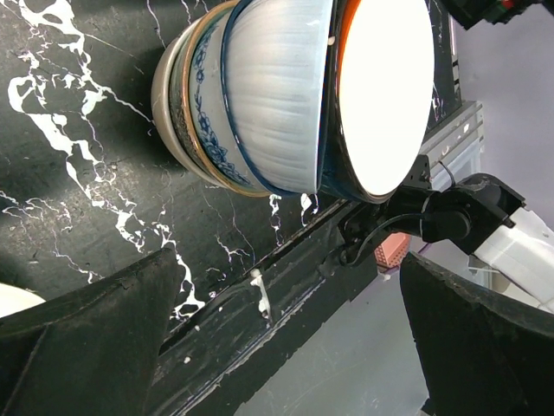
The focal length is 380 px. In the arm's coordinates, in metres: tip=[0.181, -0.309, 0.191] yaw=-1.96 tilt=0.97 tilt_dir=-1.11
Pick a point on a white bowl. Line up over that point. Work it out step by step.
White bowl: pixel (276, 45)
Going straight down, the gripper lands at: (123, 199)
Offset right in the image ~ 0.021 m
Offset up in the image ~ 0.086 m
Image right, in the arm's axes = (cos(yaw), sin(yaw)) = (cos(-1.96), sin(-1.96)) = (-0.379, -0.925)
Image up, in the arm's axes = (-sin(yaw), cos(yaw)) = (0.925, -0.379)
Move = offset right * image right + offset up * image up = 0.021 * (-0.379, -0.925) + 0.086 * (0.925, -0.379) = (0.072, -0.052) m
Target = tip + move = (0.181, -0.309) + (0.072, -0.052) = (0.253, -0.361) m
Distance to move = sqrt(0.072**2 + (-0.052)**2) = 0.089 m
Lined up to begin with (within 0.02 m)? 0.089 >= 0.02, so no
